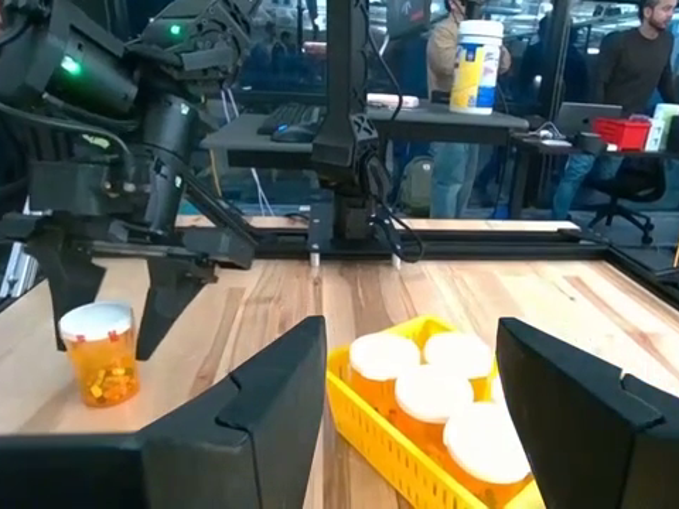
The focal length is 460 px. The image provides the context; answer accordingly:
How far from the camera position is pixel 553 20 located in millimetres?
3116

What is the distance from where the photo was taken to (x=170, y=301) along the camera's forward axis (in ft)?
1.124

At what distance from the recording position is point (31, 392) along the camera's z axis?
36.3cm

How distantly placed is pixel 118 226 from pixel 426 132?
2.826 feet

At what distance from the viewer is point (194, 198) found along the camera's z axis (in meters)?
0.587

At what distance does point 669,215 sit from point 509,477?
3.346 metres

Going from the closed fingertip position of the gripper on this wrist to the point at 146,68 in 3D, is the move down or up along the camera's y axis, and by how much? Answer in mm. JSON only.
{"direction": "up", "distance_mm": 154}

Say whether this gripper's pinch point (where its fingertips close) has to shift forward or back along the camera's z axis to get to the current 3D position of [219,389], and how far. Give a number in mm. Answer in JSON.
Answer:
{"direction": "back", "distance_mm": 37}

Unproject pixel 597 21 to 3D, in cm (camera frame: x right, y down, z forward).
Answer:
(179.8, -162.2, 303.8)

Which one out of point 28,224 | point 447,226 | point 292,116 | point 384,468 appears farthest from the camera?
point 292,116

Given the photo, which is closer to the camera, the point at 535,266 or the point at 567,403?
the point at 567,403

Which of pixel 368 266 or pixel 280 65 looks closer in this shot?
pixel 368 266

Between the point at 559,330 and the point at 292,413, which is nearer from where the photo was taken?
the point at 292,413

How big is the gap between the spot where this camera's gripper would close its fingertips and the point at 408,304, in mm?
400

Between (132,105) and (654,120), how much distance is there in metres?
2.474

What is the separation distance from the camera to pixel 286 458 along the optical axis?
0.245ft

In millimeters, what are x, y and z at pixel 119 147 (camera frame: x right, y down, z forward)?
(-145, -71, 314)

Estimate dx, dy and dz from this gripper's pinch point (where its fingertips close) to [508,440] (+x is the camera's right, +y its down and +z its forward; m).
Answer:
(0.068, 0.077, 0.120)

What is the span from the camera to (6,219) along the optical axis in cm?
36.0

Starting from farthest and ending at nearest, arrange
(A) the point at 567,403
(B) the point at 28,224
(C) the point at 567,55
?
1. (C) the point at 567,55
2. (B) the point at 28,224
3. (A) the point at 567,403

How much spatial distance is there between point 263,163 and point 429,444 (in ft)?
3.124

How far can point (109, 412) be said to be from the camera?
34.4 cm

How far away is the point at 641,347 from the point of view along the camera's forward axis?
423 millimetres

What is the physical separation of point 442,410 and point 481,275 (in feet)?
1.169

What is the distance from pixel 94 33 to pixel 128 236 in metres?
0.137

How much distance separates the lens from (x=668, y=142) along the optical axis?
2102mm

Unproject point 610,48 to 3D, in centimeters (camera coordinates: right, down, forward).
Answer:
(144.2, -109.7, 231.8)
